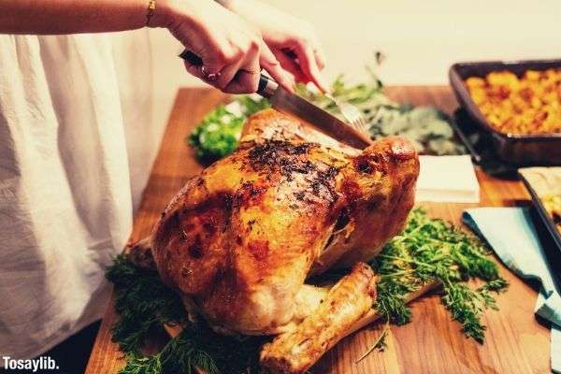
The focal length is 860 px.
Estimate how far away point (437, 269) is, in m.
1.182
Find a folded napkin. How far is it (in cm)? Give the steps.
Pixel: (447, 179)
Endpoints: (419, 176), (478, 183)
Size in pixels = √((478 − 419)² + (183 − 176)²) = 59 px
True size ≈ 9.6 cm
Depth = focal length × true size ÷ size in pixels = 860 × 9.6 ÷ 59 = 139.9 cm
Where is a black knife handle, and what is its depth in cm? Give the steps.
Pixel: (264, 79)
Endpoints: (179, 53), (276, 89)
Size in pixels = √((276 − 179)² + (89 − 53)²) = 103 px
True size ≈ 13.5 cm
Depth = focal length × true size ÷ size in pixels = 860 × 13.5 ÷ 103 = 112.7 cm
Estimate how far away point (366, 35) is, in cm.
202.4
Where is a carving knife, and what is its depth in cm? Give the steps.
Pixel: (301, 109)
Endpoints: (185, 50), (370, 143)
Size in pixels = √((370 − 185)² + (143 − 50)²) = 207 px
True size ≈ 28.4 cm
Depth = focal length × true size ÷ size in pixels = 860 × 28.4 ÷ 207 = 118.0 cm
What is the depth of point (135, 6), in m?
0.968
